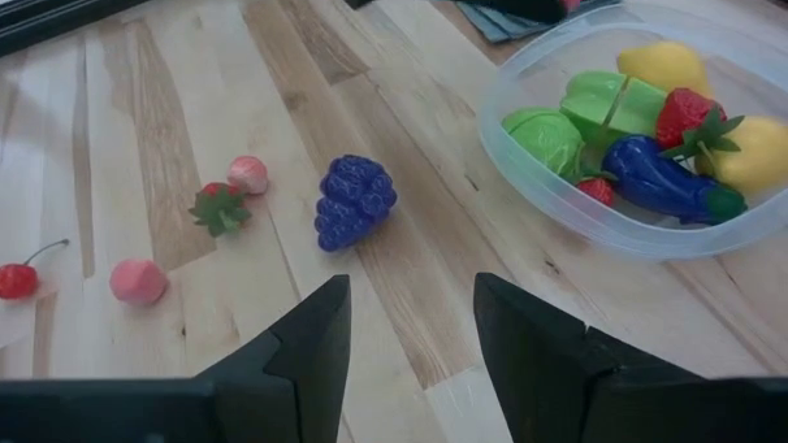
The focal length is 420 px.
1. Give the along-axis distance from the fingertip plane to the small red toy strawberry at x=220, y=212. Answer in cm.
17.6
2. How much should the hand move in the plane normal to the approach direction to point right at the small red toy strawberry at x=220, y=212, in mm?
left: 115, down: 43
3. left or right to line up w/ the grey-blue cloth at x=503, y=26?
right
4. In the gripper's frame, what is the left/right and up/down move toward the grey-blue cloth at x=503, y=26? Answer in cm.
right: 10.4, up: 8.3
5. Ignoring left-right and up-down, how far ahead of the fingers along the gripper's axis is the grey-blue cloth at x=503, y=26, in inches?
12.1
